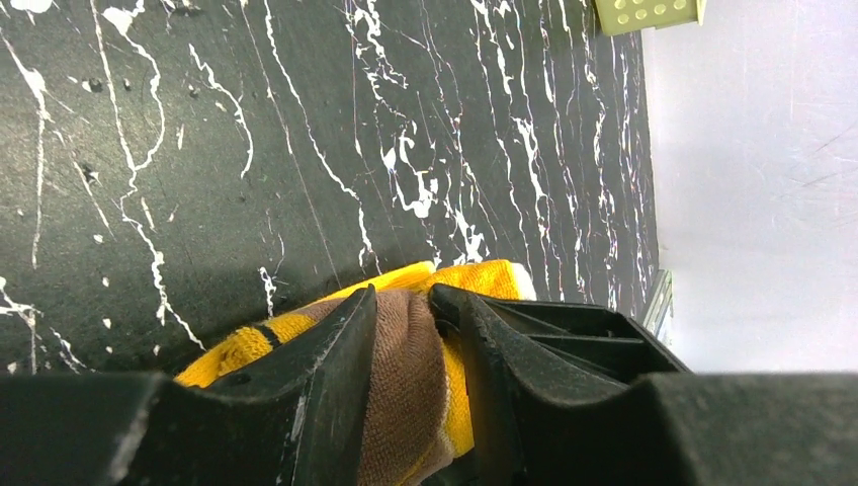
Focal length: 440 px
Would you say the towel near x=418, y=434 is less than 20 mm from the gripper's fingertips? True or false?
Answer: False
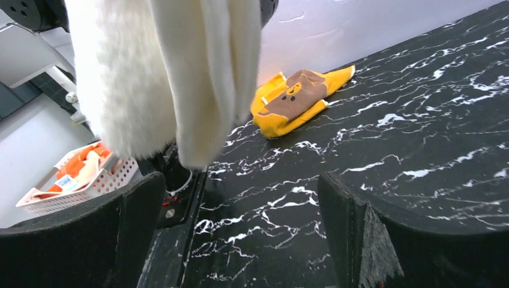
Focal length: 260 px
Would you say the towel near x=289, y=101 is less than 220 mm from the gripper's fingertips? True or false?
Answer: False
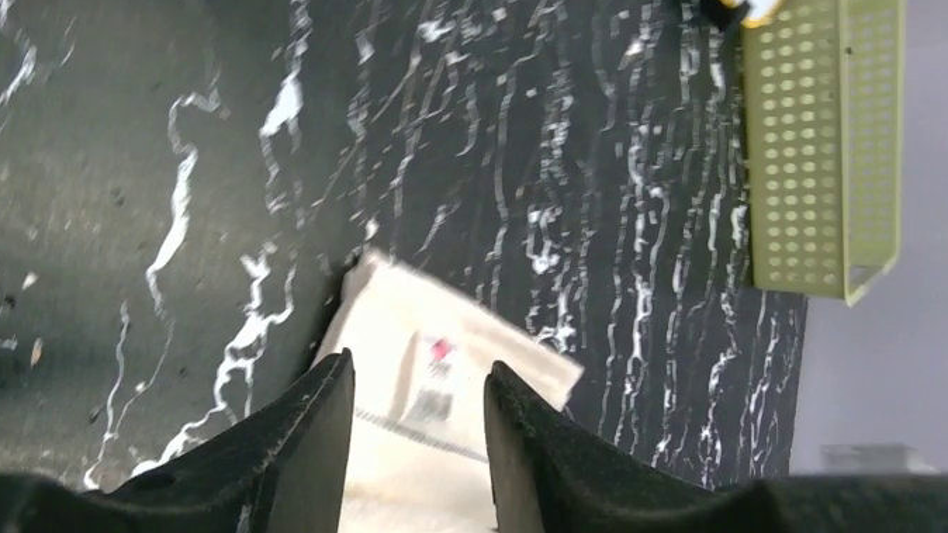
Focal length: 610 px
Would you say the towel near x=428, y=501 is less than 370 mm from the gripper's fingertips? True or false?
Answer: True
